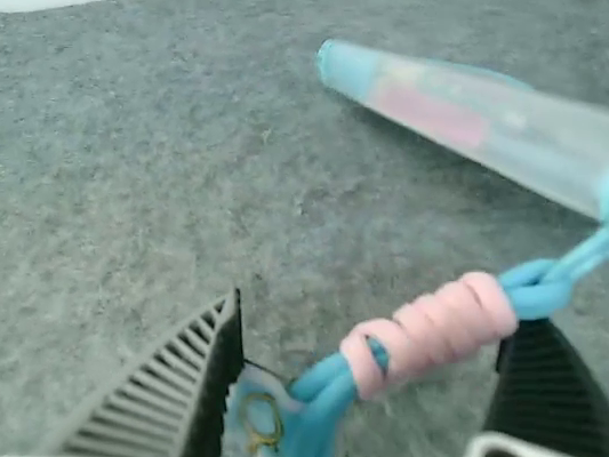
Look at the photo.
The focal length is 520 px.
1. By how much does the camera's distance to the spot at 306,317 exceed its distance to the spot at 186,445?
About 0.130m.
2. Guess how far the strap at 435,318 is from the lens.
About 0.114m.
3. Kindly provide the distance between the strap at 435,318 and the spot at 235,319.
About 0.044m.
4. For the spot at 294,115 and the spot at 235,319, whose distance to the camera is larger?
The spot at 294,115.
